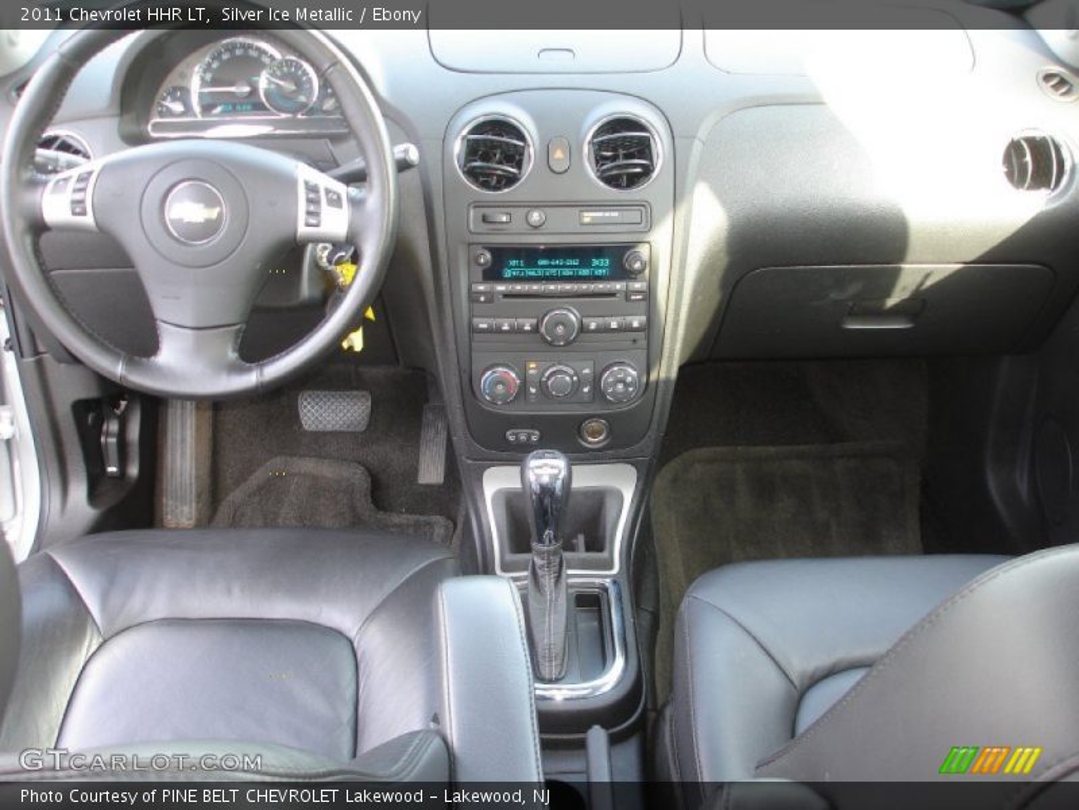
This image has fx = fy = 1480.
| the center console breadth | 0.25 meters. |
